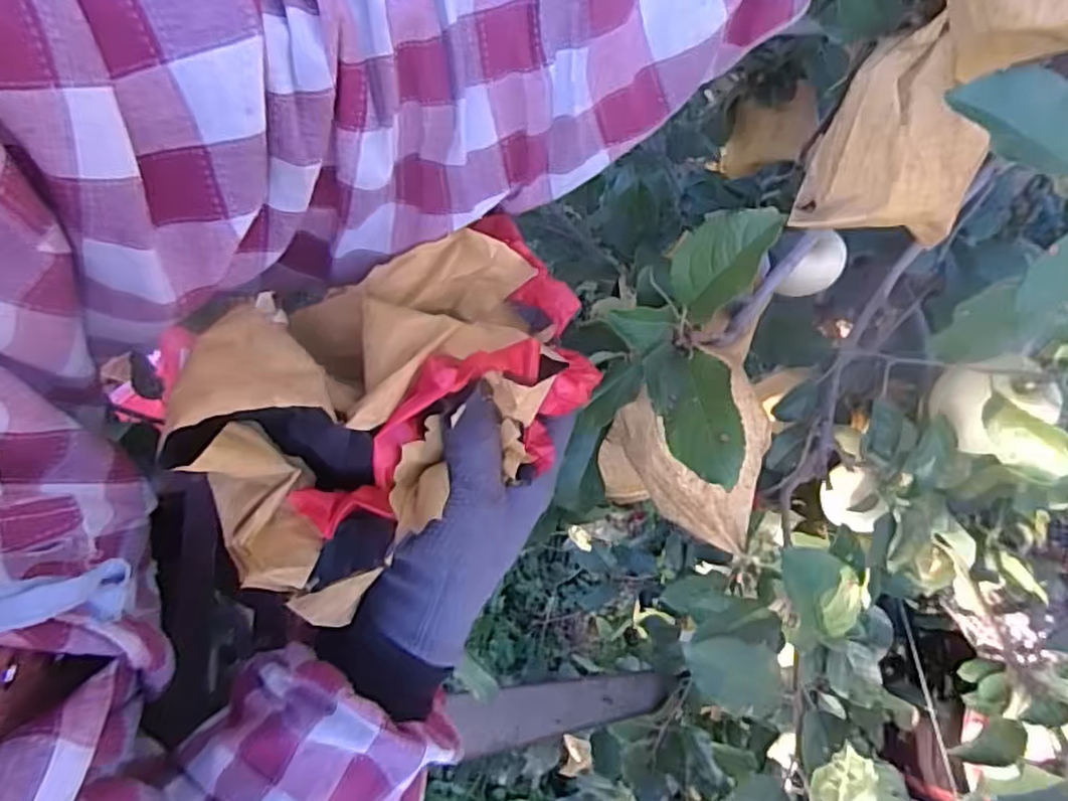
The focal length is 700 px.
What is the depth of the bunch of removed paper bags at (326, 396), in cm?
29.4
